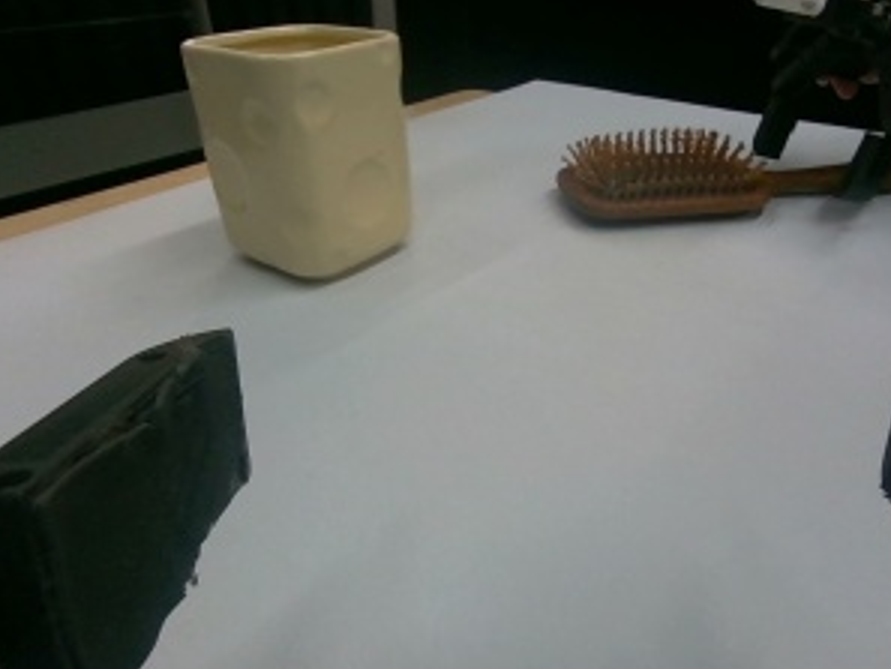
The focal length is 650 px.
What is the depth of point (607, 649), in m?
0.17
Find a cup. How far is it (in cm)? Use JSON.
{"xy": [295, 85], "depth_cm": 27.7}
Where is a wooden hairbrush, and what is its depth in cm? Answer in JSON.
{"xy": [655, 175], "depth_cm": 40.3}
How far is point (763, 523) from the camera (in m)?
0.20
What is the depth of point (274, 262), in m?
0.33
